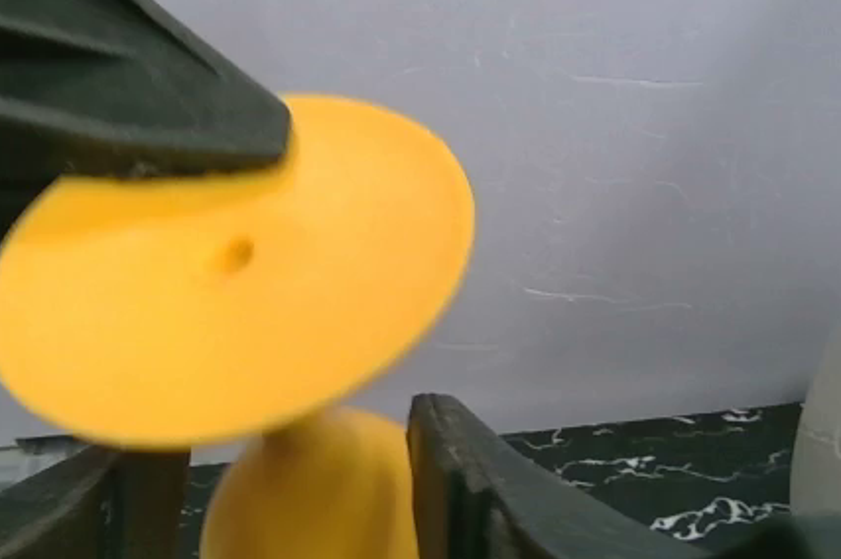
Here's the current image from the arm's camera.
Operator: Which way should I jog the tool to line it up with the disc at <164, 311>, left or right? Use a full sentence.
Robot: The disc at <164, 311> is positioned to the gripper's left.
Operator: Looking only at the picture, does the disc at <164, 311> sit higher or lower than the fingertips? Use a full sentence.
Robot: In the picture, the disc at <164, 311> appears higher than the fingertips.
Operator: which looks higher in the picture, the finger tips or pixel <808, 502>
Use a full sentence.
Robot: In the picture, the finger tips appear higher than pixel <808, 502>.
